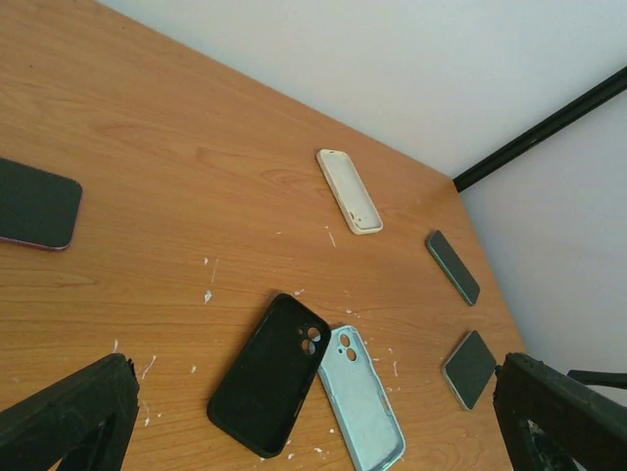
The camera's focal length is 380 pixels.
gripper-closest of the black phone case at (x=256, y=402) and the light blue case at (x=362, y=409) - the black phone case
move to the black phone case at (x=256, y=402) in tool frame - left 5.2 cm / down 20.7 cm / forward 17.7 cm
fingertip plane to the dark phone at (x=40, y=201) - 21.8 cm
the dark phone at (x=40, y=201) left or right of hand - left
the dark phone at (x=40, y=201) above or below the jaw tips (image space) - above
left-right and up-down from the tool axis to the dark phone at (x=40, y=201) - left 22.3 cm / down 3.2 cm
